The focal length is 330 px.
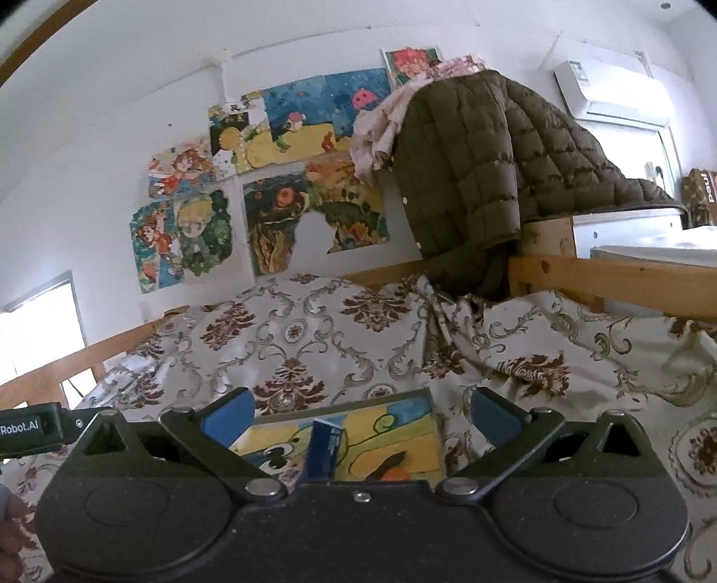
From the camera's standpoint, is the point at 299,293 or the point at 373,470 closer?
the point at 373,470

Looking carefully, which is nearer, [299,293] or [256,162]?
[299,293]

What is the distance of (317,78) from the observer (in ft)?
3.72

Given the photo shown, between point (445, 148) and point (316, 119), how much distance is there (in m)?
0.66

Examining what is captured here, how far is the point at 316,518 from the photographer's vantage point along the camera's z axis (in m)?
0.05

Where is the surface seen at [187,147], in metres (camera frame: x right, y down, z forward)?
(-0.743, -0.685, 1.157)

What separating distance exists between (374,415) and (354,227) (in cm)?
86.7

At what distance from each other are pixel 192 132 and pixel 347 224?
2.628 feet

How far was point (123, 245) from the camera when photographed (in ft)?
3.99

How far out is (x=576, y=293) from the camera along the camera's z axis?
0.47 metres

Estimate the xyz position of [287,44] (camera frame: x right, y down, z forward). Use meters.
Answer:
(-0.332, -1.159, 1.102)

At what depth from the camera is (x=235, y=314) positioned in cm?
86.8

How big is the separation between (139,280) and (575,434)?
1.58 metres

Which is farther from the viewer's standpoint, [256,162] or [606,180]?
[256,162]

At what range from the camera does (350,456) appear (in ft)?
1.41

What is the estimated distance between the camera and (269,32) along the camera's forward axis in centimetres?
105.8

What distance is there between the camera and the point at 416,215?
3.070 ft

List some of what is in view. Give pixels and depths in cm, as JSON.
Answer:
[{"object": "olive quilted jacket", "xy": [475, 171], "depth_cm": 68.4}, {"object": "dark blue snack box", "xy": [326, 451], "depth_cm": 39.9}]
